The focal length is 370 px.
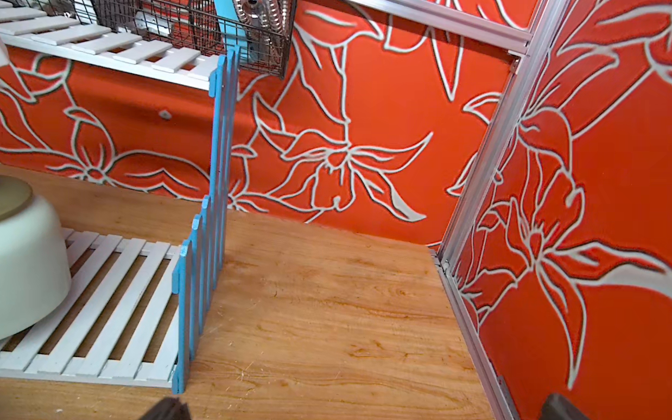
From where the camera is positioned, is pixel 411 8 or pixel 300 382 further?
pixel 411 8

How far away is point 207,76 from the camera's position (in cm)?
35.7

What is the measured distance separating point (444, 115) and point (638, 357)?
44.0 cm

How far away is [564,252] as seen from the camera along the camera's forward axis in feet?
1.515

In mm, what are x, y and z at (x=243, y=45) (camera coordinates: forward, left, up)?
(456, 111, 188)

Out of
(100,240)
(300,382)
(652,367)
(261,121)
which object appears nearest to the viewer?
(652,367)

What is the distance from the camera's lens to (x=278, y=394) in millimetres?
411

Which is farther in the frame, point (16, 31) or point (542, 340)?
point (542, 340)

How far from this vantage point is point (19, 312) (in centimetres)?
37.1

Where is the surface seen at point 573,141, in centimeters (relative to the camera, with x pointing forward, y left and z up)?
(47.6, -32.6, 8.8)

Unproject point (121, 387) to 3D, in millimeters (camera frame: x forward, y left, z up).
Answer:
(383, 213, -166)

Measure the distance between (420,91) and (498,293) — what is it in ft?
1.143

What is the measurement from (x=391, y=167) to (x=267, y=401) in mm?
438

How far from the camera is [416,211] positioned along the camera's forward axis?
739 mm

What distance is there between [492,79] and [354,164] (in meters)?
0.282

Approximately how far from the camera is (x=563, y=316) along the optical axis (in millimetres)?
448

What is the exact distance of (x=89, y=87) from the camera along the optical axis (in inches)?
25.08

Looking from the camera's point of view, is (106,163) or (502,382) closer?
(502,382)

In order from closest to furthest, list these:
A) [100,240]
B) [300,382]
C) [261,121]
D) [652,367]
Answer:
[652,367] → [300,382] → [100,240] → [261,121]

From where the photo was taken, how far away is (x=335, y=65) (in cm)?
61.3

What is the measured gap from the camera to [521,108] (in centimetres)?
60.9

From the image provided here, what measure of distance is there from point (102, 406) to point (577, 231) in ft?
1.828

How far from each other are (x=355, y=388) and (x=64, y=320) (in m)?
0.335
